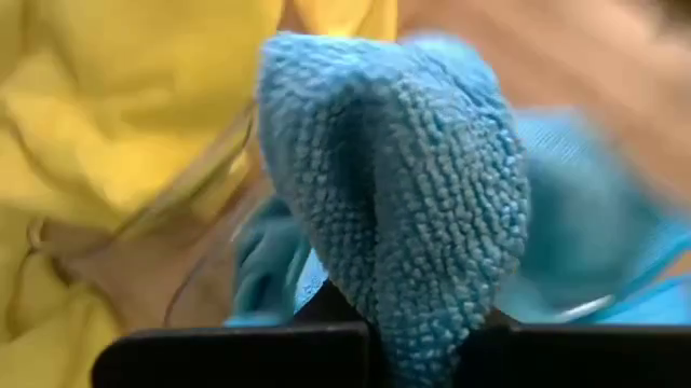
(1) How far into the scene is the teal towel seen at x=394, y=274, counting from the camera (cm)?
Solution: 6.3 cm from the camera.
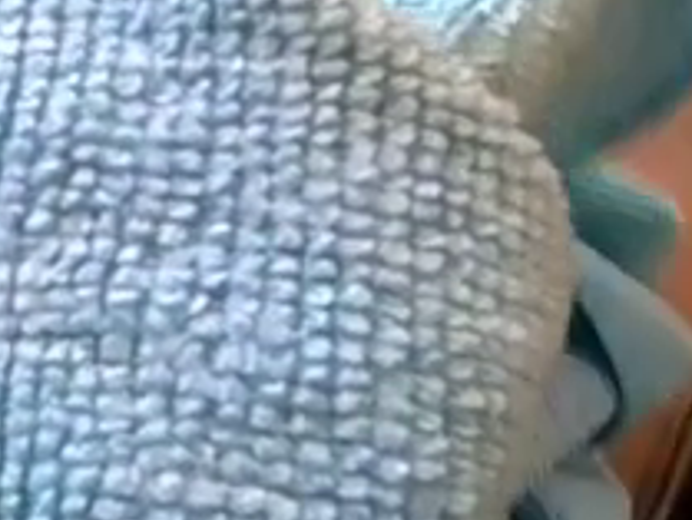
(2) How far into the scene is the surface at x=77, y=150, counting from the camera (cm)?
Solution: 6.7 cm from the camera.
